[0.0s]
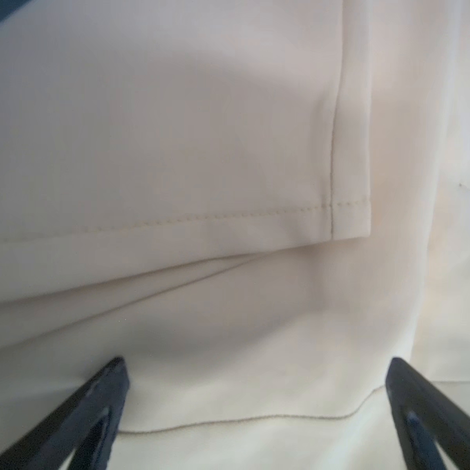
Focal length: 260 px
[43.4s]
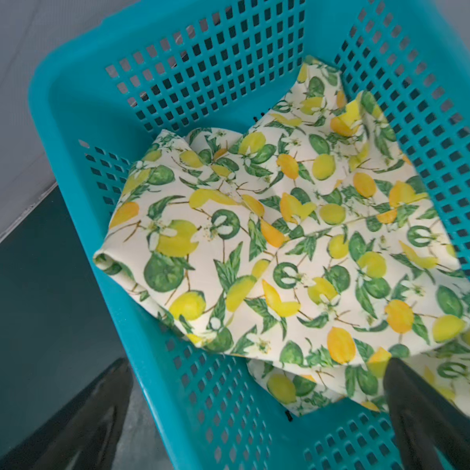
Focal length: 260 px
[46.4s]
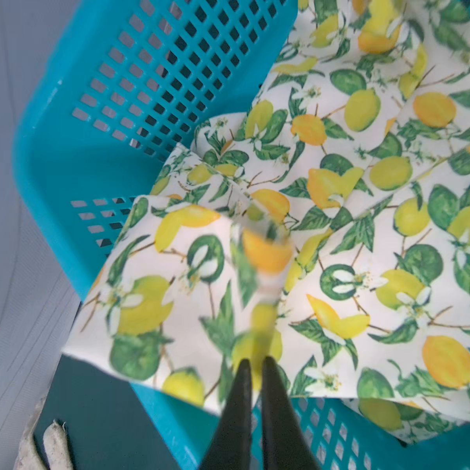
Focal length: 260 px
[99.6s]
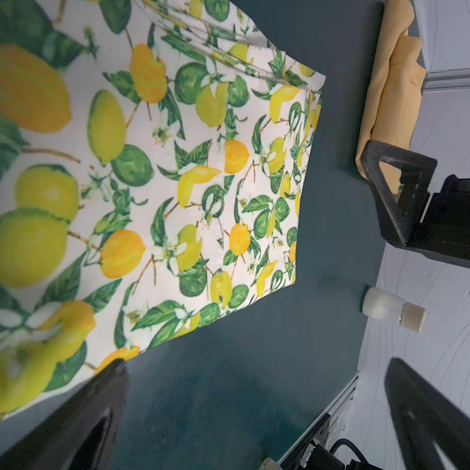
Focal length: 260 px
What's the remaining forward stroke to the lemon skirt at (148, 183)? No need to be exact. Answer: 3 in
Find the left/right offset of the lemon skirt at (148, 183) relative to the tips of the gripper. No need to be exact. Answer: left by 2 in
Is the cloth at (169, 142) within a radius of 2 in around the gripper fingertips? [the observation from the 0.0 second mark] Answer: no
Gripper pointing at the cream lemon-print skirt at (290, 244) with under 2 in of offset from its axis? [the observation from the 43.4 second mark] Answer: yes
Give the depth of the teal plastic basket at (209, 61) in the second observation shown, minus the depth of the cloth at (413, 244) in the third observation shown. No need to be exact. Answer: 3 in
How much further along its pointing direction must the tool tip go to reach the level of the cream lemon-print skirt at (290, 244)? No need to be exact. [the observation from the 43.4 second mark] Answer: 4 in
